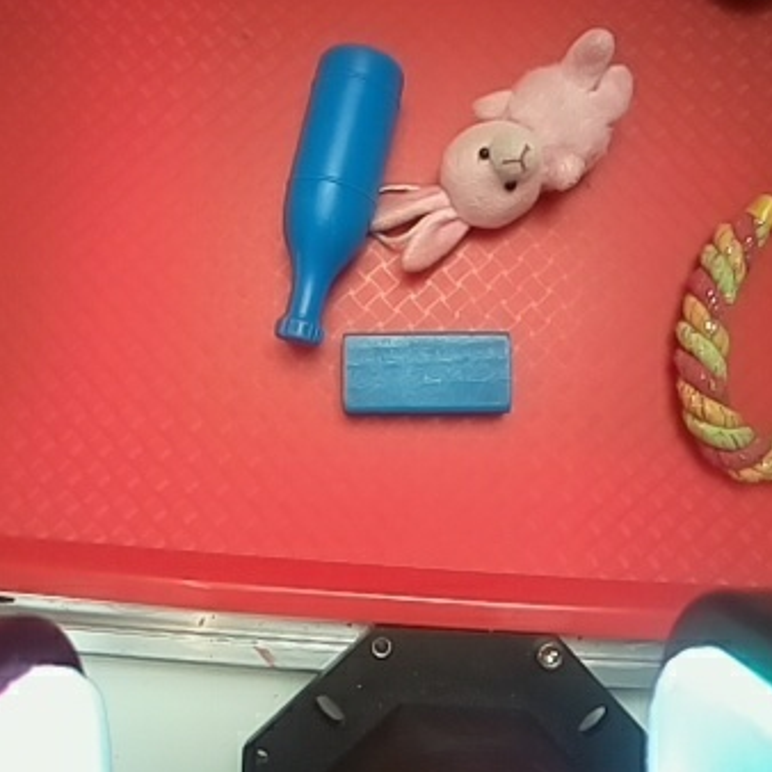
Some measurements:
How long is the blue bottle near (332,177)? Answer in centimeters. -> Around 10.8 cm long.
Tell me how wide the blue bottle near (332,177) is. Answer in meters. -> Roughly 0.031 m.
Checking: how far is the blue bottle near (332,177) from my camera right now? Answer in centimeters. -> 26.2 cm or so.
